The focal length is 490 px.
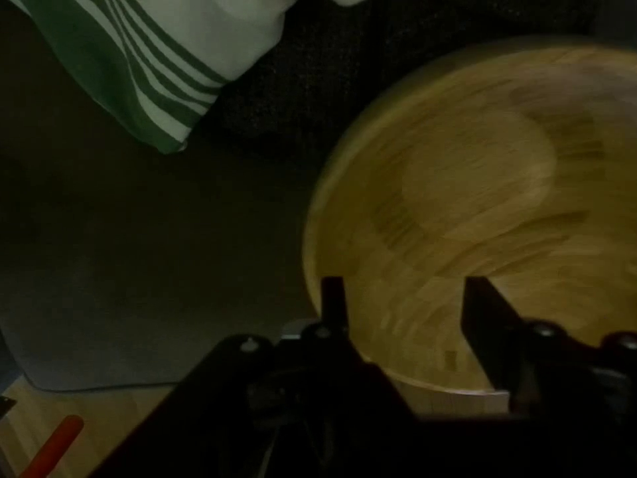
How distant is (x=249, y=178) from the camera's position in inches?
17.31

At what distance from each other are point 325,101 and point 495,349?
0.23m

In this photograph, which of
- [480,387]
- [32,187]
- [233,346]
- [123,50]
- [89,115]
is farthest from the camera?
[32,187]

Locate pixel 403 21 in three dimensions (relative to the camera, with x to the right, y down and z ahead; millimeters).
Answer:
(52, -133, 298)

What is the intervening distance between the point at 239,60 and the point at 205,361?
0.25 meters

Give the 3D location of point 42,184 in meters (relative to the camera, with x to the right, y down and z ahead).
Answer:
(-0.272, -0.054, 0.481)

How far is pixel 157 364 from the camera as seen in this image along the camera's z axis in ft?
1.81

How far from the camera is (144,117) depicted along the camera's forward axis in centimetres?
33.9

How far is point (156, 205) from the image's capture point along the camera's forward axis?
465 millimetres

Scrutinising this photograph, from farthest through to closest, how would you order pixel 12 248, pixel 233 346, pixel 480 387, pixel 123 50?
1. pixel 12 248
2. pixel 123 50
3. pixel 480 387
4. pixel 233 346

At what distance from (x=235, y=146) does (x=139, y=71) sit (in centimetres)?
12.4

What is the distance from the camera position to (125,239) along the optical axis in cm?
49.0

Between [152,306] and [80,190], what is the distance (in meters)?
0.14

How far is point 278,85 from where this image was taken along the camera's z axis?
325 millimetres

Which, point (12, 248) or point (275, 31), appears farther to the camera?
point (12, 248)

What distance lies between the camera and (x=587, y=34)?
0.991ft

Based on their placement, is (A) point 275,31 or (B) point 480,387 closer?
(B) point 480,387

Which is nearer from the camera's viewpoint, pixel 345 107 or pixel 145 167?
pixel 345 107

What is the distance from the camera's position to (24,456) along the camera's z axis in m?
1.71

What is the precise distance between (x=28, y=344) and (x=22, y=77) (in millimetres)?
312

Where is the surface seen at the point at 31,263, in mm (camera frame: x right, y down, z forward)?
(-310, 26, 526)

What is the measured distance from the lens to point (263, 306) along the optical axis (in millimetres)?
494

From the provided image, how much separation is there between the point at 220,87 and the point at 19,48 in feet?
0.76
